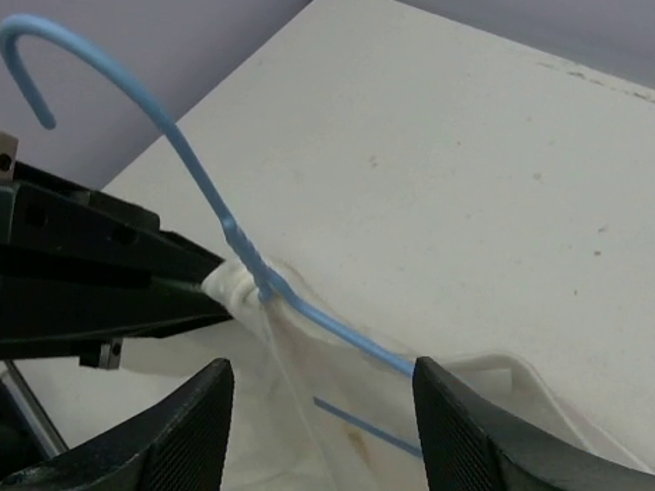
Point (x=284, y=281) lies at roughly 195mm from the camera.
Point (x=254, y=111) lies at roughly 772mm from the camera.
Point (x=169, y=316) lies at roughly 218mm from the camera.
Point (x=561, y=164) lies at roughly 587mm from the camera.
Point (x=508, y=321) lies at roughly 507mm from the camera.
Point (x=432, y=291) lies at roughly 546mm from the camera.
